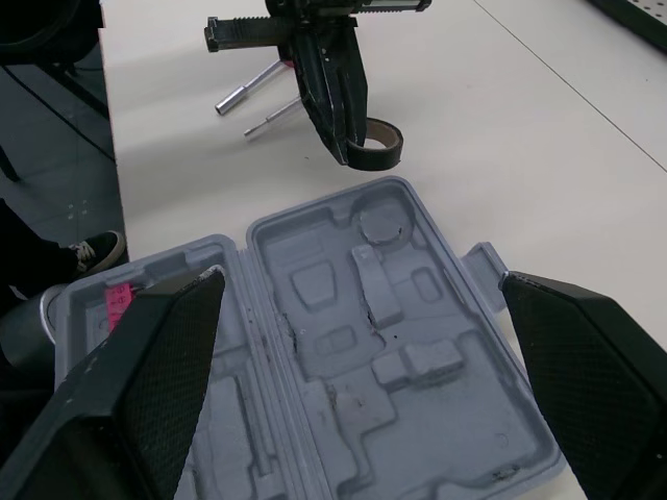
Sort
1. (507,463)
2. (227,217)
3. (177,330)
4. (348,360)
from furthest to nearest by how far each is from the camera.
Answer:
(227,217) → (348,360) → (507,463) → (177,330)

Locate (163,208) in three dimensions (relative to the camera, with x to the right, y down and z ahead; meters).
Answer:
(-0.134, -0.037, 0.317)

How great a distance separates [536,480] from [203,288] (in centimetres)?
19.0

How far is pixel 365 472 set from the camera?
0.685ft

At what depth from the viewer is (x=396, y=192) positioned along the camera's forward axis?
0.29 meters

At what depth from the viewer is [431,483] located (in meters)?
0.20

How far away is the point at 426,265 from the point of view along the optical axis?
266mm

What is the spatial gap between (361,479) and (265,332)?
92 millimetres

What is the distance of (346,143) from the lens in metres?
0.21

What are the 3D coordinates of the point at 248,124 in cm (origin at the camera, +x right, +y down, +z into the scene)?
(-7.6, -11.6, 35.9)

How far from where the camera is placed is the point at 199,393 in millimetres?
84

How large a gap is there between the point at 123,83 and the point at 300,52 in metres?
0.29

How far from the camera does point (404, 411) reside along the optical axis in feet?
0.73

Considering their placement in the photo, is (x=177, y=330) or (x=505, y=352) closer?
(x=177, y=330)

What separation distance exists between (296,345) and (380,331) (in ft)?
0.17

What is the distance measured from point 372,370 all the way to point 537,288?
159mm

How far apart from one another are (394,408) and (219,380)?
10.1 centimetres

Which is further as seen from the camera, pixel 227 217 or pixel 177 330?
pixel 227 217

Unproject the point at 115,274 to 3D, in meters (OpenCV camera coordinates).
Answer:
(-0.142, 0.012, 0.263)

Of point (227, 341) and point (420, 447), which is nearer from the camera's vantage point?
point (420, 447)

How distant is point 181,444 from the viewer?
0.07 metres

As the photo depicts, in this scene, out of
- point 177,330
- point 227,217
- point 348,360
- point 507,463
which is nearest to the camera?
point 177,330

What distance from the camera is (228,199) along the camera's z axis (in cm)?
31.6
